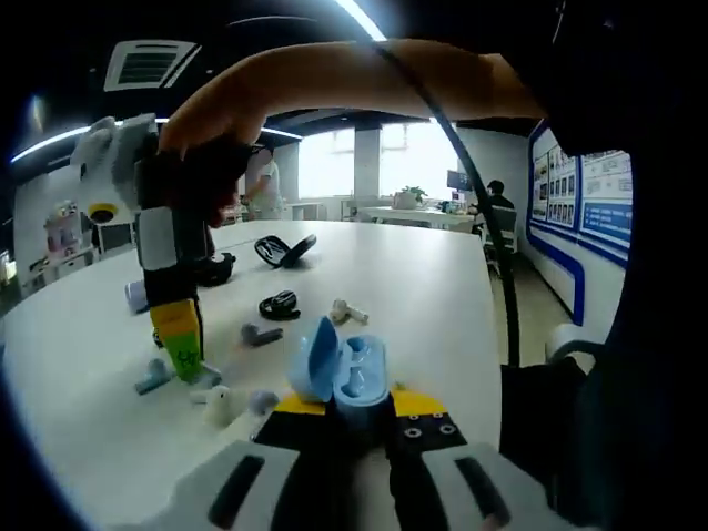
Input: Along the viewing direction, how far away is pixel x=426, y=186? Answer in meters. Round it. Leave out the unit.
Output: 4.33
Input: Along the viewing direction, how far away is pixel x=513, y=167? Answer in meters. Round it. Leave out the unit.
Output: 3.47
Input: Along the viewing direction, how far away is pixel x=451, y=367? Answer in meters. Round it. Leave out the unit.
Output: 0.14
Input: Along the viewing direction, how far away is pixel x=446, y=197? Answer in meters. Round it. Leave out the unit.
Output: 4.21
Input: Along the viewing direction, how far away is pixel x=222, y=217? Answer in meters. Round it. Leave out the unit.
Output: 0.17
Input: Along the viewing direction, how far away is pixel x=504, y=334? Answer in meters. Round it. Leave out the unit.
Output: 1.36
